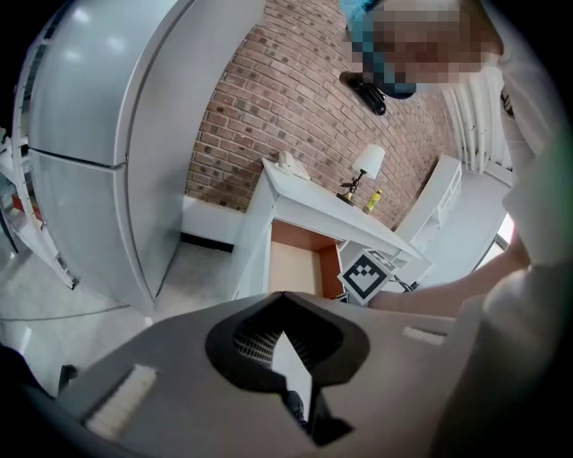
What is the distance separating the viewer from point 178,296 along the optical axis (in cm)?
62.2

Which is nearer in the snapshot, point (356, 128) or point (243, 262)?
point (243, 262)

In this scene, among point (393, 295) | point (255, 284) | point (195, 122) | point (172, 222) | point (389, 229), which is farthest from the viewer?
point (389, 229)

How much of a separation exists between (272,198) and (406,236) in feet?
6.06

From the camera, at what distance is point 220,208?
2.765 feet

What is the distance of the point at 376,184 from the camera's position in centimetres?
108.3

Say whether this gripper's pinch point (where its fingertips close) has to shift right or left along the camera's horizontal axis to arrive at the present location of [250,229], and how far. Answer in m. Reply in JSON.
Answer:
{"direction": "left", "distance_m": 0.161}

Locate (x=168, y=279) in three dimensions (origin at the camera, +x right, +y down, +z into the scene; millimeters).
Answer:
(-721, 313, 652)

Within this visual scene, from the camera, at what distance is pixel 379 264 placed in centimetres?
17.8

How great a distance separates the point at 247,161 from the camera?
74.0 cm

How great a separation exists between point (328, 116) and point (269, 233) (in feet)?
2.73

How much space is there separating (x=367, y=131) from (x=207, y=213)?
1281 mm

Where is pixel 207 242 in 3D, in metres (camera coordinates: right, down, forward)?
(-0.591, 0.105, 0.931)

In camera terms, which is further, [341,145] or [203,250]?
[203,250]

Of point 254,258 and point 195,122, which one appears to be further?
point 195,122

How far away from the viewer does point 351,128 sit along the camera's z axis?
2.455 feet

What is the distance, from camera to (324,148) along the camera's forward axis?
801 mm

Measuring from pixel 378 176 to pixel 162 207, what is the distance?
1522 millimetres

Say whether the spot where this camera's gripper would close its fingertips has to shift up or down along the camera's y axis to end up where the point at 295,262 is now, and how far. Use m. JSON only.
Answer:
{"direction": "down", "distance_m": 0.073}

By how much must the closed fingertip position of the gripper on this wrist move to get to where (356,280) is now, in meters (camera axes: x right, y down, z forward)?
(0.104, 0.028, 0.083)

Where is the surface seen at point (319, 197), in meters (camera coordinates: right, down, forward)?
(0.109, -0.104, 0.430)

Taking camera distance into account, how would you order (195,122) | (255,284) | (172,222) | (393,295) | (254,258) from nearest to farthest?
(393,295) → (255,284) → (254,258) → (195,122) → (172,222)

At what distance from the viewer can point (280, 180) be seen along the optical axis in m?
0.34

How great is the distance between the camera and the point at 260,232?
39.3 centimetres

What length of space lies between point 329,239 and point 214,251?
859 millimetres

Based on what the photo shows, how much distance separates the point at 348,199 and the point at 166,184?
94.0cm

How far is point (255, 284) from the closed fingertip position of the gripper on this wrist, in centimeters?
26.9
